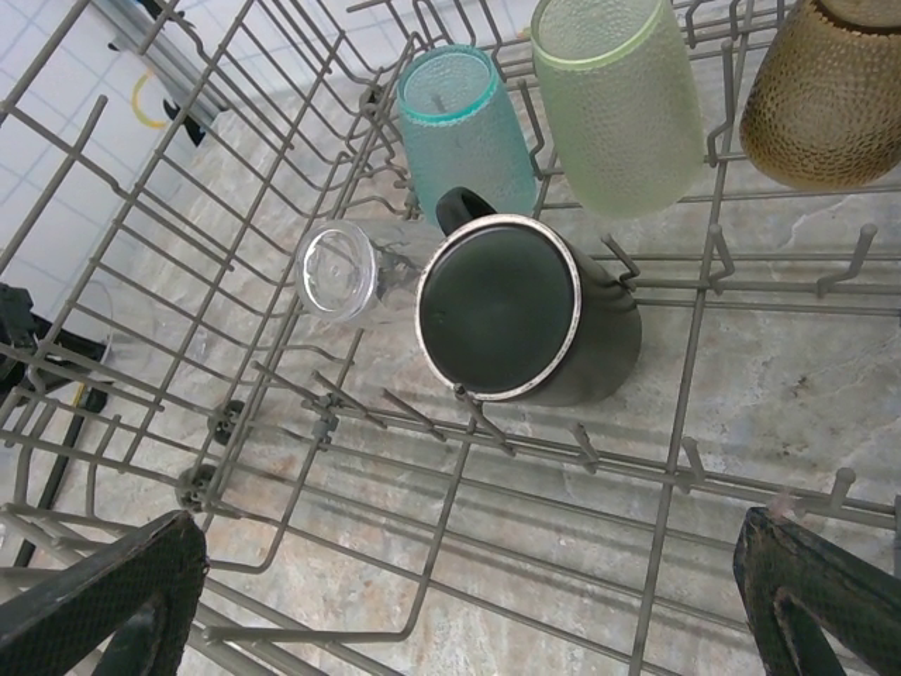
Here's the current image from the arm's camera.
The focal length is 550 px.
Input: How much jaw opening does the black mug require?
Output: I'd estimate 7.3 centimetres.
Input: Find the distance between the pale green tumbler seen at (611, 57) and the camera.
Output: 22.4 centimetres or so.
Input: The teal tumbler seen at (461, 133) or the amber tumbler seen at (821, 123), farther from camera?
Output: It's the teal tumbler.
